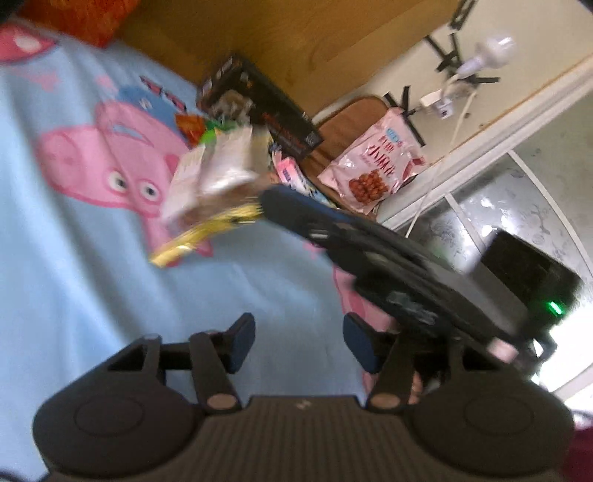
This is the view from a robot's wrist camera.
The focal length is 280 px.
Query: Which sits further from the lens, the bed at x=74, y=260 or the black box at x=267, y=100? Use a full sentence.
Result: Given the black box at x=267, y=100 and the bed at x=74, y=260, the farther one from the lens is the black box.
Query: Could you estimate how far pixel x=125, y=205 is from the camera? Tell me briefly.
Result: Pixel x=125, y=205 lies at roughly 15.1 cm from the camera.
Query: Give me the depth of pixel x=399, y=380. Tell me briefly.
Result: Pixel x=399, y=380 sits 6.6 cm from the camera.
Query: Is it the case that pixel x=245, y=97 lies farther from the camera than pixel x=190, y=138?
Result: yes
